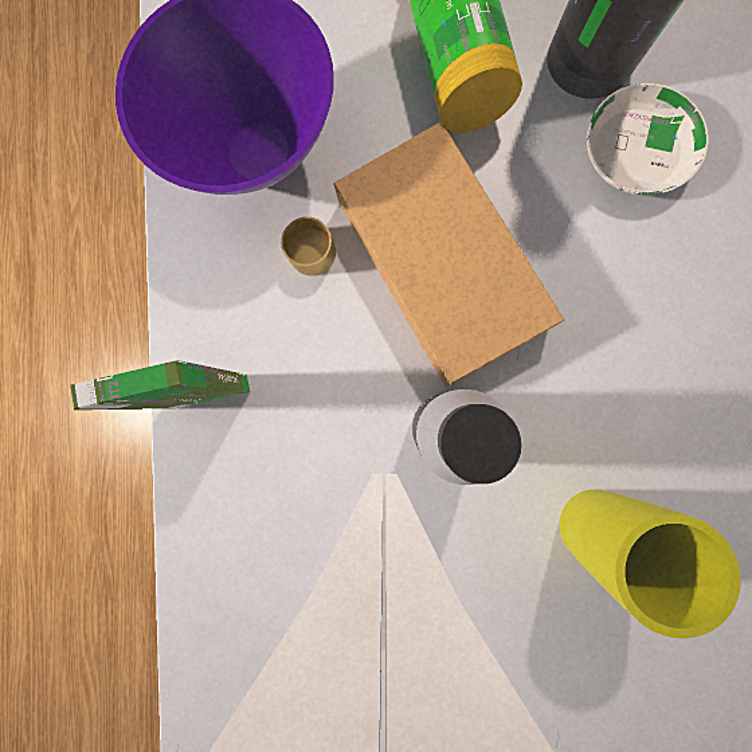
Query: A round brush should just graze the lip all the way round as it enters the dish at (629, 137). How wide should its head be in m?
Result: approx. 0.07 m
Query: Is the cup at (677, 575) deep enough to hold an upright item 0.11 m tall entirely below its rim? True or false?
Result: false
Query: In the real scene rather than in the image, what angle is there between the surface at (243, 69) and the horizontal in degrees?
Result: approx. 55°
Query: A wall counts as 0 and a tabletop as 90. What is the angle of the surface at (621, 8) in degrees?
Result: approx. 0°
